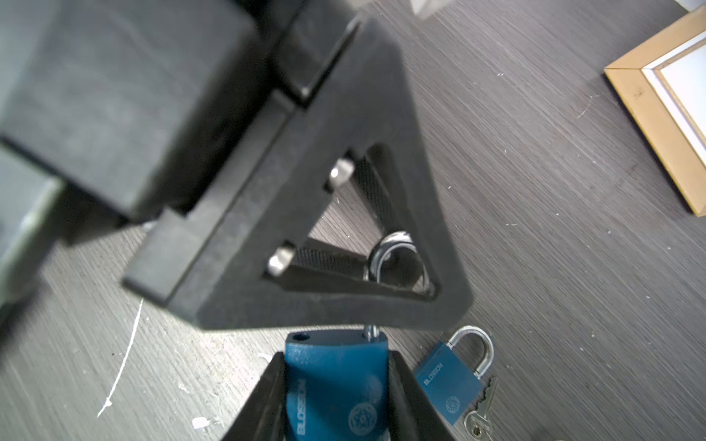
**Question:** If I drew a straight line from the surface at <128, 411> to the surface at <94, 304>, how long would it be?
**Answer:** It comes to 8.0 centimetres.

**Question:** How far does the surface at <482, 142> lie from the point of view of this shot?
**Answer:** Roughly 22.5 centimetres from the viewpoint.

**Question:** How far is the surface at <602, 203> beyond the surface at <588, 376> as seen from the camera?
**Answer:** Close to 2.8 centimetres.

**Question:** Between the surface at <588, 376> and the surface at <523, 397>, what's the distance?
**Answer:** That's roughly 5.4 centimetres.

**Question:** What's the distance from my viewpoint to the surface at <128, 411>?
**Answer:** Roughly 17.9 centimetres from the viewpoint.

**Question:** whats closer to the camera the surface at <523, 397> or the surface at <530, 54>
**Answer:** Closer: the surface at <523, 397>

